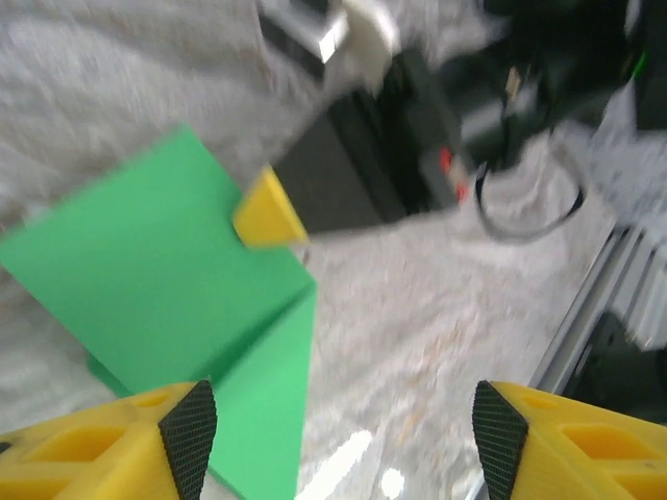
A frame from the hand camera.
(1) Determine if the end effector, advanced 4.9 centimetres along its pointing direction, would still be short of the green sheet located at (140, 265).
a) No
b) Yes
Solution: b) Yes
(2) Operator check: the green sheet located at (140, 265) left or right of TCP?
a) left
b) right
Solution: a) left
